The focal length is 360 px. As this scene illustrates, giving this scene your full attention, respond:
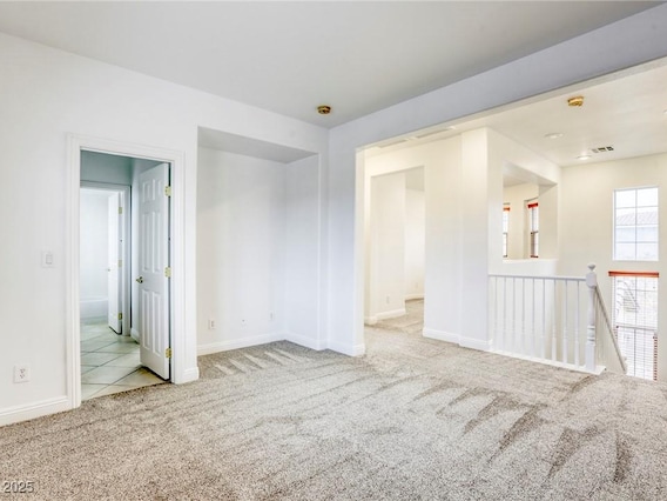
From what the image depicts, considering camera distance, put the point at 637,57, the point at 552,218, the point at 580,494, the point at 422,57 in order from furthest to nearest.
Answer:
the point at 552,218, the point at 422,57, the point at 637,57, the point at 580,494

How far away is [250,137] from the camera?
392cm

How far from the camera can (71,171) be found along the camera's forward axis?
2874mm

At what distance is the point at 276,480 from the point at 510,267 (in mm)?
4625

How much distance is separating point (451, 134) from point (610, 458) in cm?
398

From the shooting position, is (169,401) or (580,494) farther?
(169,401)

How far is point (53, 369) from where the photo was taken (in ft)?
9.21

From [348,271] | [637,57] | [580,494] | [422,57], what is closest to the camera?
[580,494]

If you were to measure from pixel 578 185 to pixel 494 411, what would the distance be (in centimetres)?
596

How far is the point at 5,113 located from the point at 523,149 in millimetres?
5963

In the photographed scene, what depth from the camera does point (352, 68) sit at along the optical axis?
3055mm

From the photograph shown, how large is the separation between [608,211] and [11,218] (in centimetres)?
837

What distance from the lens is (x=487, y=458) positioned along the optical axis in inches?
85.0

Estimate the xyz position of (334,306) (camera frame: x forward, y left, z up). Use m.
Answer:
(4.56, -0.01, -0.70)

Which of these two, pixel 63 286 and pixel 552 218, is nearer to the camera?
pixel 63 286

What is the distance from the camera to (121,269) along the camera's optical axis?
5.56 meters

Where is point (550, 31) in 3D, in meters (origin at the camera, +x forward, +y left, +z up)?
(2.49, -1.51, 1.52)

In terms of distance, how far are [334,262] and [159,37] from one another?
283cm

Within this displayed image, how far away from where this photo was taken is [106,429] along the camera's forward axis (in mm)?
2553

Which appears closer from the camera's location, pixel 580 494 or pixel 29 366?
pixel 580 494

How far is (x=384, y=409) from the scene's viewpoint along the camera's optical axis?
2840 mm

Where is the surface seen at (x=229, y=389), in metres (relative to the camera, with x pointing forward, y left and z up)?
(3.27, 0.92, -1.24)

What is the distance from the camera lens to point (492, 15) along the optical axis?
2325 millimetres
